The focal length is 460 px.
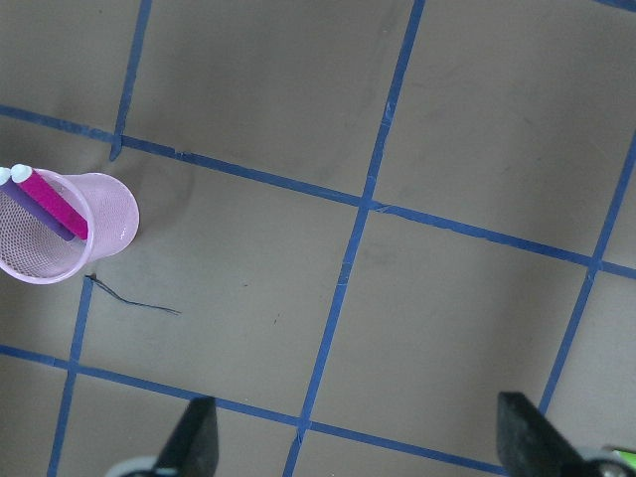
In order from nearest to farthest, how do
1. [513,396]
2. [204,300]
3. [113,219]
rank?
1. [513,396]
2. [113,219]
3. [204,300]

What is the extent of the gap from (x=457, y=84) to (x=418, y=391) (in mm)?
306

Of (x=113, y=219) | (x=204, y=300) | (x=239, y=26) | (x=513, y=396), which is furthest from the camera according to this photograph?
(x=204, y=300)

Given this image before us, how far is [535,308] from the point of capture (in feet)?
1.523

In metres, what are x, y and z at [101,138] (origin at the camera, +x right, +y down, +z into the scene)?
(-0.209, -0.096, 0.442)

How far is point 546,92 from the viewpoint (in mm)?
434

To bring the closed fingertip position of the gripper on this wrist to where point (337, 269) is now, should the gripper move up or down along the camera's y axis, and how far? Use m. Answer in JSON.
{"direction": "up", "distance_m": 0.027}

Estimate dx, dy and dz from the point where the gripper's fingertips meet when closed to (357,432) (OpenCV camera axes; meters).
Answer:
(0.027, 0.146, 0.325)

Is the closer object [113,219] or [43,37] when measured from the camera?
[113,219]

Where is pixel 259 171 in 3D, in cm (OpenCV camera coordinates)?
(-5.8, -6.5, 44.6)

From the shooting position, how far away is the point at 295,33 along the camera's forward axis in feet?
1.404

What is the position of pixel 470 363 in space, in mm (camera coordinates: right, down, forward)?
(154, 128, 473)

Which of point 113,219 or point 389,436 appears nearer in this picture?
point 113,219

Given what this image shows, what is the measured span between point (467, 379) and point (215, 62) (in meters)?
0.400

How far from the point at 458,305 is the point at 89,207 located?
347 millimetres

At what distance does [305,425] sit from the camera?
1.588 feet

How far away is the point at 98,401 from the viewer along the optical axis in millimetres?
481

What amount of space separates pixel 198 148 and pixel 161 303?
0.523ft

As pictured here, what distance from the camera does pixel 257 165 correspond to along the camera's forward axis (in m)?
0.445

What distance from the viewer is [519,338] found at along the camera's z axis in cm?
46.9

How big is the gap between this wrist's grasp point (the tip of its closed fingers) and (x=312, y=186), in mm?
308

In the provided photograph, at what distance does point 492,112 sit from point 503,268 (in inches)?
5.97

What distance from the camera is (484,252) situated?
0.456 m

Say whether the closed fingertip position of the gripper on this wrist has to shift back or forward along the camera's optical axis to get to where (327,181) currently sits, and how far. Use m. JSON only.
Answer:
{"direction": "forward", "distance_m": 0.287}

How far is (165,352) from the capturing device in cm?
47.3

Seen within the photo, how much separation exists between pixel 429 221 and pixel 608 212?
0.572 feet

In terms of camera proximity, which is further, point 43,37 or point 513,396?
point 43,37
